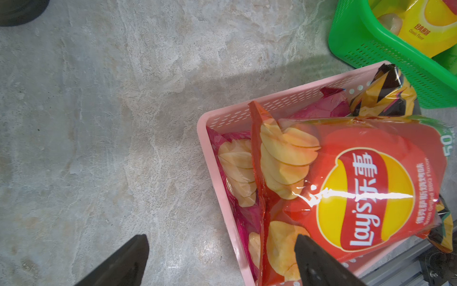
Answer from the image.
- fingertips to the orange-red bag at 358,185, forward component along the tool axis only?
[a] 2.1 inches [b] 4.4 inches [c] 3.0 inches [d] 1.4 inches
- d
- From the wrist camera view, is the orange-red bag at 358,185 on the gripper's left side?
[a] No [b] Yes
- a
